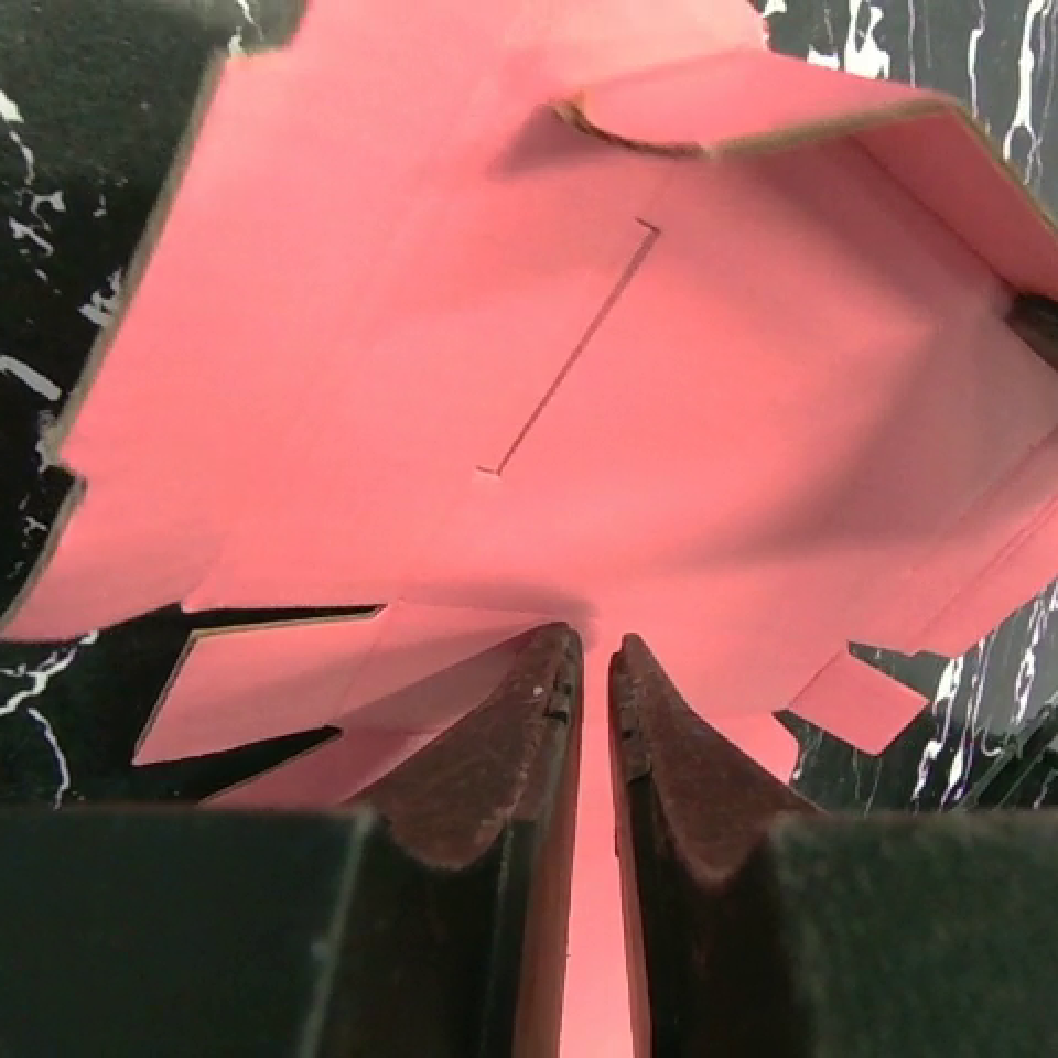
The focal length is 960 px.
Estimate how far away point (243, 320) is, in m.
0.084
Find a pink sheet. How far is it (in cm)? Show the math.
Pixel: (541, 369)
Endpoints: (264, 737), (860, 81)
Apparent size = √((860 − 264)² + (737 − 81)²) = 886 px
Real size ≈ 10.3 cm
Depth = focal length × real size ÷ apparent size = 960 × 10.3 ÷ 886 = 11.2 cm
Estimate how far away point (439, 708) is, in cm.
14.3
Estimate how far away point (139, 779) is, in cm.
11.6
